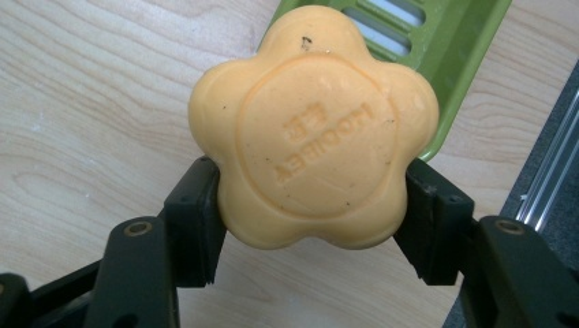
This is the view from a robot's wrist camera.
Is the flower-shaped orange soap bar sitting left or right of the green soap dish at [430, 36] in the photo?
left
In this gripper camera view, is the flower-shaped orange soap bar too wide to fit between fingers that open to 80 mm? True or false?
false
Toward the green soap dish at [430, 36] in the image: is the flower-shaped orange soap bar moved up or down?
up
